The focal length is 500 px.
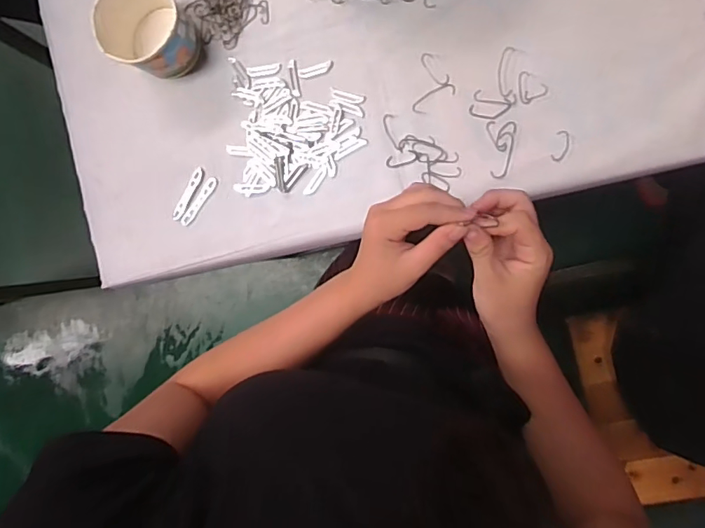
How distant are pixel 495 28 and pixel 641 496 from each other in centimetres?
66.1

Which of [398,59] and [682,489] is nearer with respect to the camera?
[398,59]

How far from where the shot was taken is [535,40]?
536 millimetres

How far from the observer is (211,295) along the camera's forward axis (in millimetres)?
1486

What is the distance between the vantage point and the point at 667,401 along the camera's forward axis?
593 mm

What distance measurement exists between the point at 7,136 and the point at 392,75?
4.655 feet

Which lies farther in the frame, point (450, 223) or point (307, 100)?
point (307, 100)

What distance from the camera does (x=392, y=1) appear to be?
552mm

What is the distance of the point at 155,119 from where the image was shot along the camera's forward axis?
0.61 m

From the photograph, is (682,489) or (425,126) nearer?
(425,126)

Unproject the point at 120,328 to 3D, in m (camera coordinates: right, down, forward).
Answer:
(-0.700, 0.194, 1.525)

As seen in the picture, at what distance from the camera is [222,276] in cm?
147.7

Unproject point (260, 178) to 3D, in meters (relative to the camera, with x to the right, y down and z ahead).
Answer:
(-0.107, -0.099, 0.584)

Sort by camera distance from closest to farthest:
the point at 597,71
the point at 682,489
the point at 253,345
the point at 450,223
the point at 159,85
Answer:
the point at 450,223, the point at 253,345, the point at 597,71, the point at 159,85, the point at 682,489

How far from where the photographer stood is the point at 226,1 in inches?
22.79

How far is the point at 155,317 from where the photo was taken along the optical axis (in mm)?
1501

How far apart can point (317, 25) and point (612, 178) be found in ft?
1.19

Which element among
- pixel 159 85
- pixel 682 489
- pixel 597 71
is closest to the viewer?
pixel 597 71

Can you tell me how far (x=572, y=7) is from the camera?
20.89 inches

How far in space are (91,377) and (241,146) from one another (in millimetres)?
1305

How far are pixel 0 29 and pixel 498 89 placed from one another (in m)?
1.12

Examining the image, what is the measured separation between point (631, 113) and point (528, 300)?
279mm

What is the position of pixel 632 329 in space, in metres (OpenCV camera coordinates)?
(0.339, 0.079, 0.611)
